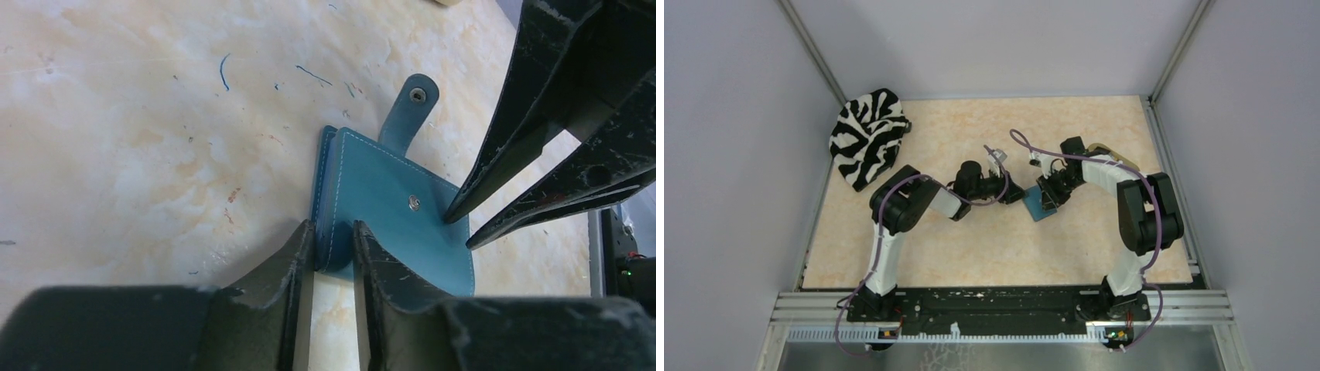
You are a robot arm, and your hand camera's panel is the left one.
Approach-axis distance from fingertips to the card holder at column 387, row 194, please. Use cm.

2.5 cm

How far do the fingertips need to slide left or right to match up with the card holder at column 387, row 194? Use cm.

Right 2.8 cm

